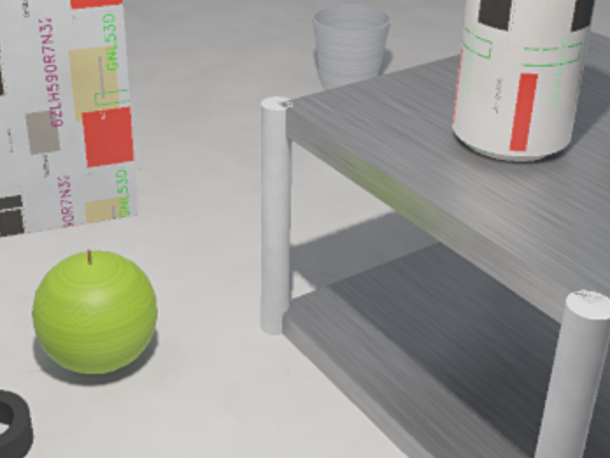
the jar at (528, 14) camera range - 44.5 centimetres.
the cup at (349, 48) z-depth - 93.6 centimetres.
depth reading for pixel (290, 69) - 103.4 centimetres.
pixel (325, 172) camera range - 83.0 centimetres.
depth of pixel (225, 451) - 54.2 centimetres.
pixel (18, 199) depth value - 71.1 centimetres.
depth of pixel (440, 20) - 118.2 centimetres.
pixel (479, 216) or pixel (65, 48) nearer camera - Pixel (479, 216).
